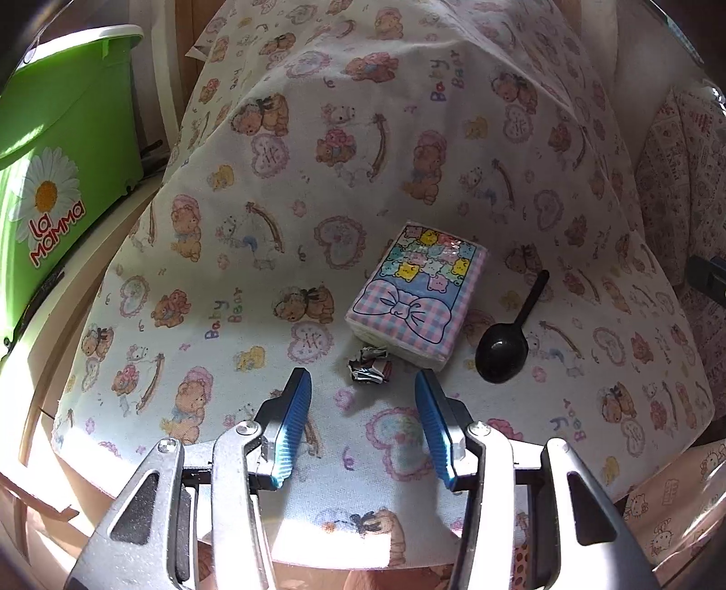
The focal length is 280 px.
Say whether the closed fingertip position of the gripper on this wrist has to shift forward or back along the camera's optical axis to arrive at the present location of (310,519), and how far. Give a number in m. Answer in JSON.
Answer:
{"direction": "back", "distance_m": 0.042}

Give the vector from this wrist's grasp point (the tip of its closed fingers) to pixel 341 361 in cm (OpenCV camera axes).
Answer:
(-1.0, -0.4, 1.3)

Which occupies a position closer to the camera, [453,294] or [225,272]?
[453,294]

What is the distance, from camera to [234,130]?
13.6cm

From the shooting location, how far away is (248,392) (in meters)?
0.13

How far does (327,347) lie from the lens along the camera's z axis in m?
0.15

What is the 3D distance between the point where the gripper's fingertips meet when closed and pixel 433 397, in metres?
0.05

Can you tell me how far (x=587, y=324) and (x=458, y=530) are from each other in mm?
167

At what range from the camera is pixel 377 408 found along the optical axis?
0.13 meters

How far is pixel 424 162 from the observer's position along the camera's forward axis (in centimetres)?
15.7

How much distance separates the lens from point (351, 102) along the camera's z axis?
0.433 feet

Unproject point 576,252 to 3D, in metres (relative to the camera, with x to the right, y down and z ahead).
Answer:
(0.196, -0.046, 0.196)

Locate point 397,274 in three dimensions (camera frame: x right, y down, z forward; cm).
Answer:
(1.8, -1.4, 13.9)

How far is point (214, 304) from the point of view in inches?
6.65

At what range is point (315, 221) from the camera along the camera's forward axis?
0.17 meters

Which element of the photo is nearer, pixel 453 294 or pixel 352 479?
pixel 352 479

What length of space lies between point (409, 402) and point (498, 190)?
0.15 m

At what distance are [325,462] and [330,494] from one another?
0.01 meters

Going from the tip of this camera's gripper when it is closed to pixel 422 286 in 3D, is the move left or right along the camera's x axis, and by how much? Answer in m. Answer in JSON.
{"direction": "right", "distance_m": 0.030}

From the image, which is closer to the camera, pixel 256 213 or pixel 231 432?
pixel 231 432

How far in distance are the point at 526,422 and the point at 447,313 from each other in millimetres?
73

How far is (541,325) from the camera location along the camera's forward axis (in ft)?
0.52

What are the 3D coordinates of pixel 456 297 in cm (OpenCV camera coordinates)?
(4.5, -0.2, 12.8)

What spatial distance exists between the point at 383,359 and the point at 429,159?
12.5 cm

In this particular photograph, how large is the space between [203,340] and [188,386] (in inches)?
1.26

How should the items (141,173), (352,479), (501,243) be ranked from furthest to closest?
(141,173) → (501,243) → (352,479)

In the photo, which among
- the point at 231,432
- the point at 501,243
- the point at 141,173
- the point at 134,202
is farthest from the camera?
the point at 141,173
